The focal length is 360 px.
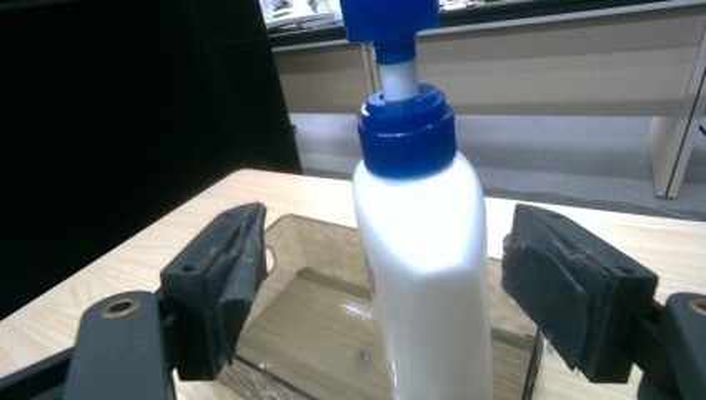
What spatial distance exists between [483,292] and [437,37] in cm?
145.1

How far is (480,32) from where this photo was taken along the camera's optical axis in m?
1.301

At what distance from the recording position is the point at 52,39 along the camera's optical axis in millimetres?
1033

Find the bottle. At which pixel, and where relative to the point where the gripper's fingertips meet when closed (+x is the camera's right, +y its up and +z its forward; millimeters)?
(422, 250), offset (13, -10, 2)

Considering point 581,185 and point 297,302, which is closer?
point 297,302

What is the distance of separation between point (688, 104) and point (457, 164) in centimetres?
143.7

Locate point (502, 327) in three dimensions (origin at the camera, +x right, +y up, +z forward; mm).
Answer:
(127, -108, 306)

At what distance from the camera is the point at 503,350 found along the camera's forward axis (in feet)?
0.961

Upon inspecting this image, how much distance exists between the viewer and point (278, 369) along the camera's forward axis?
315 mm

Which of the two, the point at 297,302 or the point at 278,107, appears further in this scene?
the point at 278,107

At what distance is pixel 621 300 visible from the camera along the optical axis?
6.7cm

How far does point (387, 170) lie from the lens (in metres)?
0.131

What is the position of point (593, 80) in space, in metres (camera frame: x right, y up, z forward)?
(0.812, 0.401, 1.211)

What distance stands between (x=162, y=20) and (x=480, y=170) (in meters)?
1.430

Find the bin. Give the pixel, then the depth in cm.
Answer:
(317,317), 35.6 cm

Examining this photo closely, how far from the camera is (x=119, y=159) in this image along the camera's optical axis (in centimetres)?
121.7

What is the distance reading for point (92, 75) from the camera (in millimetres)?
1121

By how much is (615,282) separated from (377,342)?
0.277 meters

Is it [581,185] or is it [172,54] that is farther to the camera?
[581,185]
